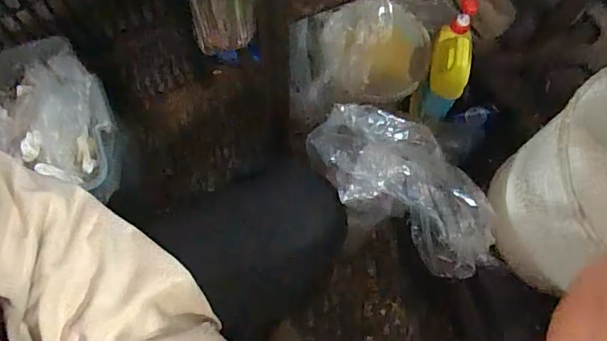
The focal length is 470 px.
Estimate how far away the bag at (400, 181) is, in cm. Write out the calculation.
Endpoints: (334, 106), (475, 272)
True size: about 21.1 cm
Size in the image = sqrt((475 - 334)^2 + (272 - 106)^2) = 218 px
Depth = focal length * true size / size in the image = 470 * 21.1 / 218 = 45.5 cm
